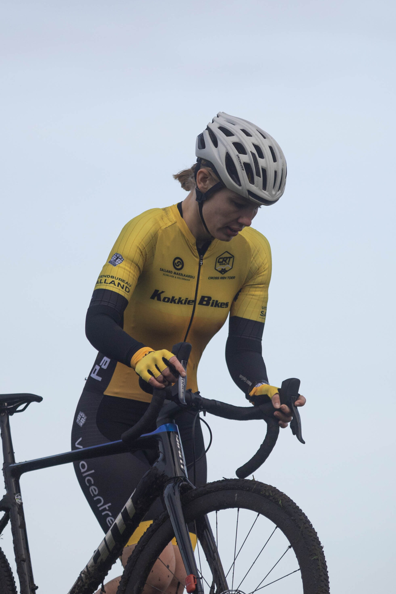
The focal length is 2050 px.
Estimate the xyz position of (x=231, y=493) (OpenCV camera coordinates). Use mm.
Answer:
(162, 942, 9811)

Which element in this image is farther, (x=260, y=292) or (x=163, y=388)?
(x=260, y=292)

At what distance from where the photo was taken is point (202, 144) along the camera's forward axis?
38.0ft

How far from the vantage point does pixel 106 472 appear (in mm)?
11482

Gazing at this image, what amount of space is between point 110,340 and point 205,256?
1.45 m

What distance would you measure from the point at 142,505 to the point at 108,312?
3.73ft

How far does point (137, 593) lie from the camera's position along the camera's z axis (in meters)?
10.2

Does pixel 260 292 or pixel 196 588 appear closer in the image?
pixel 196 588

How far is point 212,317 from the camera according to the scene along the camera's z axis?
12.2m

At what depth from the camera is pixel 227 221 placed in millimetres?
11521

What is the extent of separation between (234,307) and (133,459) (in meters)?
1.41

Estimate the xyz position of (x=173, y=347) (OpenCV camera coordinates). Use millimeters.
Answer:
(-118, 247, 9951)

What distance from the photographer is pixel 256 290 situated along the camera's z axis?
12477 mm

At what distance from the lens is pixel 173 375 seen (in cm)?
993

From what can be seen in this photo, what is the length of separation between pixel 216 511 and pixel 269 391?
104 centimetres

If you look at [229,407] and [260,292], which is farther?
[260,292]

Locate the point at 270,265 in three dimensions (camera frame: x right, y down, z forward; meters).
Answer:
(0.44, -0.19, 12.58)

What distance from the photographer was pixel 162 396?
1008cm

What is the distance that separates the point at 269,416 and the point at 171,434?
1.68 ft

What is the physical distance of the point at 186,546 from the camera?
9.67m

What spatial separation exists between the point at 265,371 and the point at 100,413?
1007 mm
